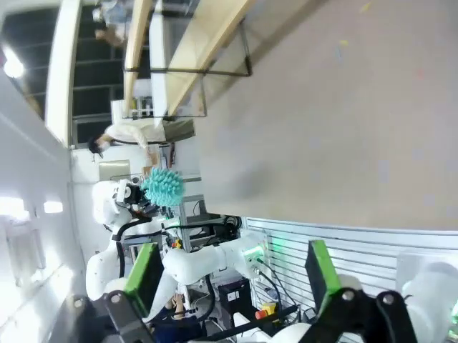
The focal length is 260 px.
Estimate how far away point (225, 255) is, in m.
1.019
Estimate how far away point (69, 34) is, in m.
4.142
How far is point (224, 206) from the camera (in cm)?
101.9
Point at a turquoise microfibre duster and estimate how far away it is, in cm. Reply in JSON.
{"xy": [164, 186], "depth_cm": 70.5}
